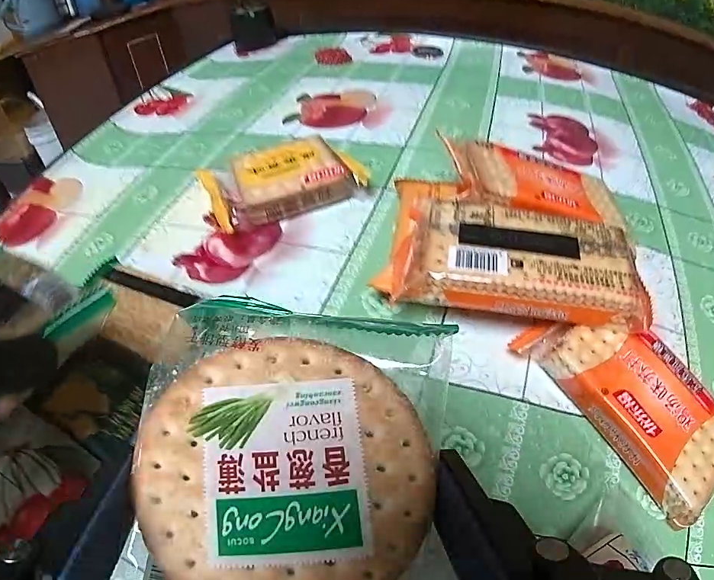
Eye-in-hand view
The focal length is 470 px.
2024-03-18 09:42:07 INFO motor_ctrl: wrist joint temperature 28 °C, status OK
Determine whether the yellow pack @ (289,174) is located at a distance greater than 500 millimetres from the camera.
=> no
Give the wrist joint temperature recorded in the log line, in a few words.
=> 28 °C
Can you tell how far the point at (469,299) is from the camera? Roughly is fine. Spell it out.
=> one hundred ninety-eight millimetres
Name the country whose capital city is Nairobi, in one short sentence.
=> Nairobi is the capital of Kenya.
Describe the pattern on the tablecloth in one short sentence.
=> It has green and white checks with pictures of red fruit.
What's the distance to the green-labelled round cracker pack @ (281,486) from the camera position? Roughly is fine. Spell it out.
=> ninety-six millimetres
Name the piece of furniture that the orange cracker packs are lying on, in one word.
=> Table
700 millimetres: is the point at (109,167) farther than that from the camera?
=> no
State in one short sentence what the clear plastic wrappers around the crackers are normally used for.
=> They keep the crackers fresh and clean until they are eaten.
